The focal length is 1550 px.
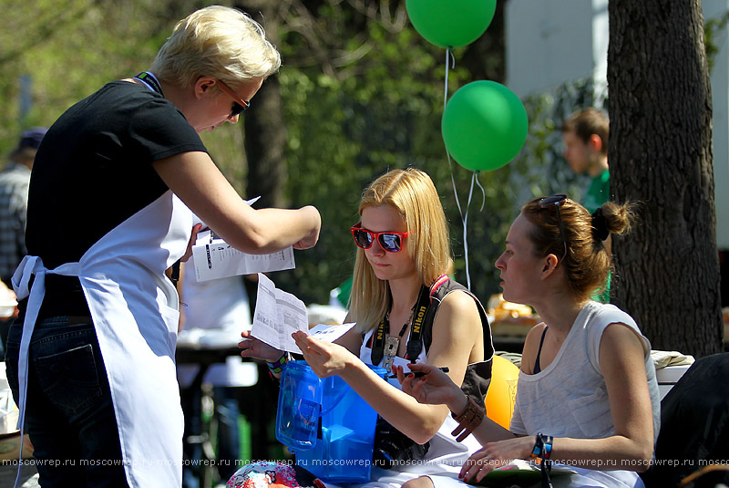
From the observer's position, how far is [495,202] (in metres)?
16.3

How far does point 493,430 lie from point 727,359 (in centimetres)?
72

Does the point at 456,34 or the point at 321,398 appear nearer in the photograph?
the point at 321,398

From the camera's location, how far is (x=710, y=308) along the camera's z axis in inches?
251

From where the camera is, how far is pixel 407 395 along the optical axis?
433cm

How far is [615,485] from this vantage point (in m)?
4.18

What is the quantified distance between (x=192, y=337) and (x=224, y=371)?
0.62 m

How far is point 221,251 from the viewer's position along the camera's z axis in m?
4.28

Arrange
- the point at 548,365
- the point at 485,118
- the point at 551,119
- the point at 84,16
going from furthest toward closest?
the point at 84,16, the point at 551,119, the point at 485,118, the point at 548,365

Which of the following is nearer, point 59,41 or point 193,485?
point 193,485

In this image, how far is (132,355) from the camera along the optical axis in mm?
3555

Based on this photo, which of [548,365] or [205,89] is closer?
[205,89]

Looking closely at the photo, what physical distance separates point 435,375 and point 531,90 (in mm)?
12892

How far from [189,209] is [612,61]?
10.6 ft

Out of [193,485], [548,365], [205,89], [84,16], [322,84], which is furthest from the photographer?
[84,16]

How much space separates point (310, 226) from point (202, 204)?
1.83ft

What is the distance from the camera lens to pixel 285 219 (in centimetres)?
388

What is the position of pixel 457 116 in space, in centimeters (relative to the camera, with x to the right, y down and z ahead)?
(45, -61, 744)

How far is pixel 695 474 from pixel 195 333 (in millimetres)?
5684

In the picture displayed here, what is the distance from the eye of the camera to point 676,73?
6305 mm

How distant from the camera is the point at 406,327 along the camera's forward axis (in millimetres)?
5098

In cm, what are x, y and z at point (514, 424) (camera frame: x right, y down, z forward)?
(47, 56, 483)

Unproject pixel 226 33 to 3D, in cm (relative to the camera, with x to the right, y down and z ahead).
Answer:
(-34, -52, 385)
